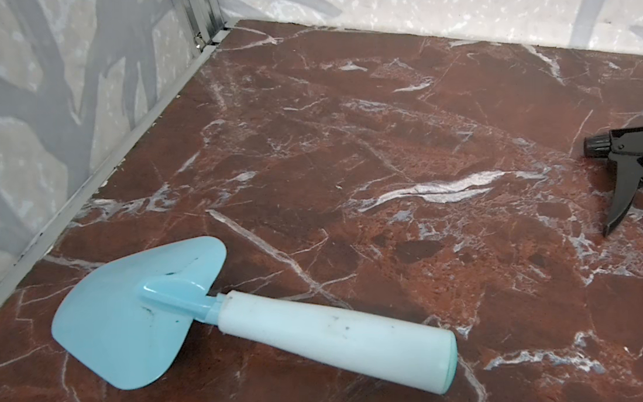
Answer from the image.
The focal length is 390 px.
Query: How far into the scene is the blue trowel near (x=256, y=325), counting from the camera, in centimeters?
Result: 17.2 centimeters
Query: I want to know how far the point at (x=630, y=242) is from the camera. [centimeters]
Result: 19.7 centimeters
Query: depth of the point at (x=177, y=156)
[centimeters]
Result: 29.7 centimeters
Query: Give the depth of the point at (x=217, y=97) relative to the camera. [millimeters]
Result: 341 millimeters
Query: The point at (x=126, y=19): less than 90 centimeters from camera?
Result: yes
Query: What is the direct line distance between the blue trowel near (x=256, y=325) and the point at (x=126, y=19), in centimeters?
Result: 33.3 centimeters
